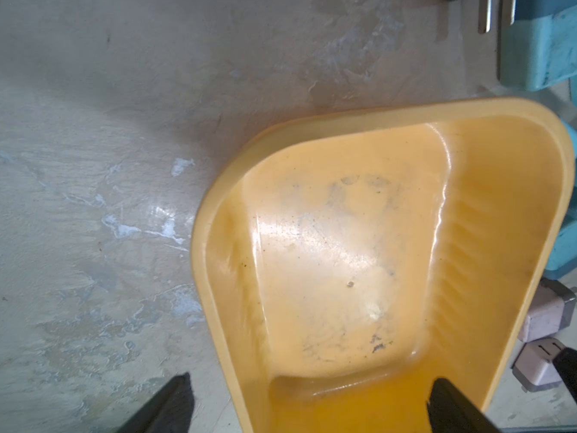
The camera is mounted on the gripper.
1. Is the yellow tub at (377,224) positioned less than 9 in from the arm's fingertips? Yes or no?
yes
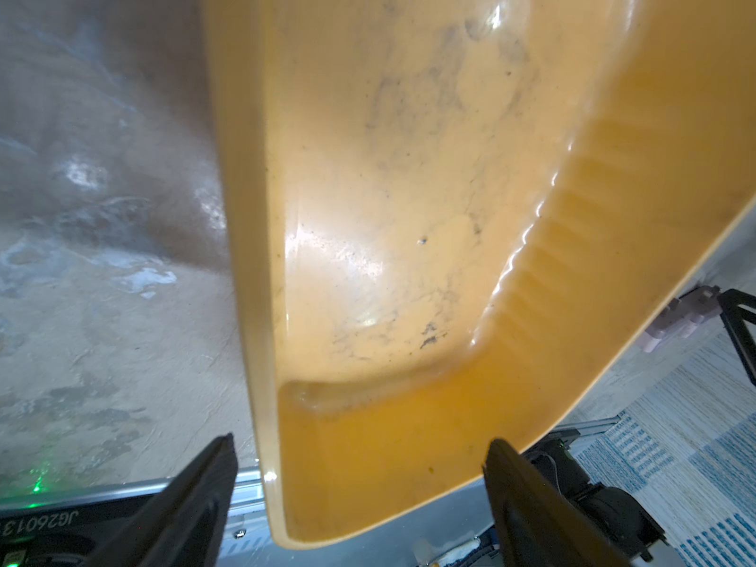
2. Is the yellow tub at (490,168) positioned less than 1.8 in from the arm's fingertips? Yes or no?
no
